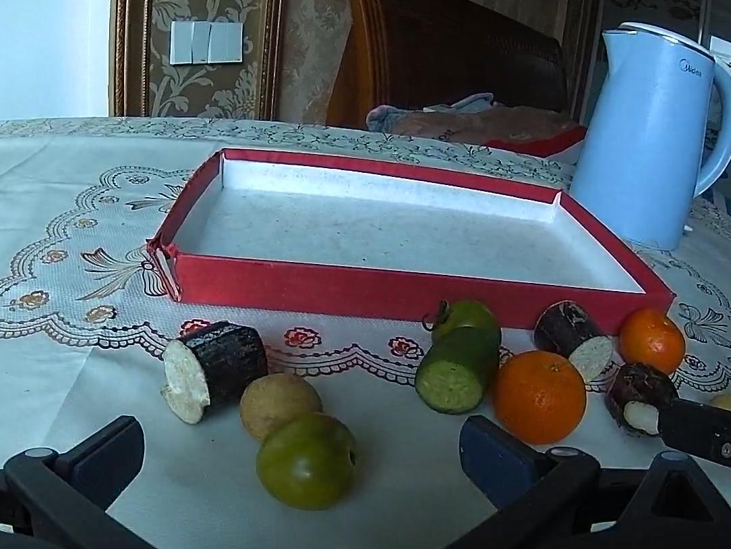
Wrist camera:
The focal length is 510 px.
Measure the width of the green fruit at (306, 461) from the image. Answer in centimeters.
3.3 cm

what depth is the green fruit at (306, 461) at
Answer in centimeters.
15.3 cm

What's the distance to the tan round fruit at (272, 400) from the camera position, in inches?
7.2 in

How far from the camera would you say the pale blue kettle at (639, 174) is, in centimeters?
42.8 cm

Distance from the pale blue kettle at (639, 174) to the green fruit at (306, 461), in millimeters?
478 mm

